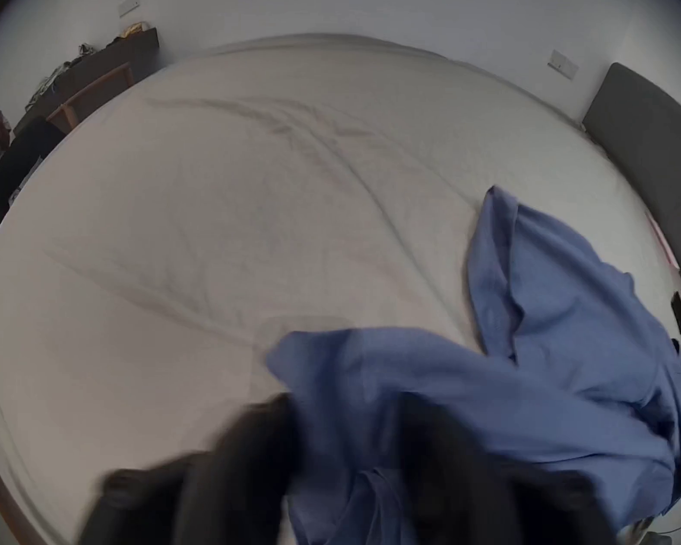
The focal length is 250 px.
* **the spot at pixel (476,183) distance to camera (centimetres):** 20
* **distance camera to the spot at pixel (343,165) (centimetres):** 19
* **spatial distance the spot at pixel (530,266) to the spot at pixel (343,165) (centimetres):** 18
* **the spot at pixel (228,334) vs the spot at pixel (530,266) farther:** spot at pixel (530,266)
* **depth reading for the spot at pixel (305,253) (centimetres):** 14
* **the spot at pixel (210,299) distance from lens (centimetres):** 12
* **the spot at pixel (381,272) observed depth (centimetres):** 14
